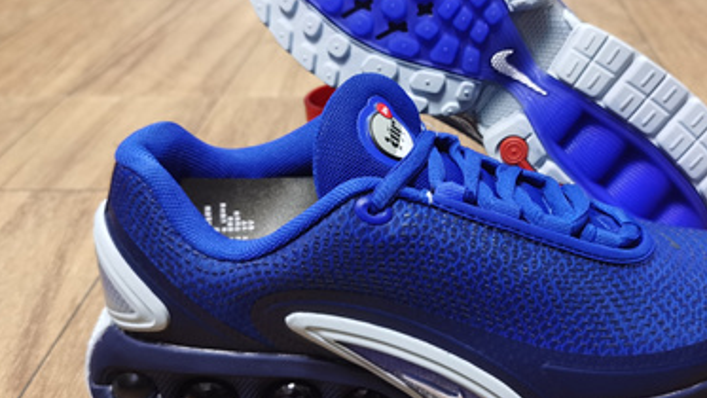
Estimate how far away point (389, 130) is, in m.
0.267
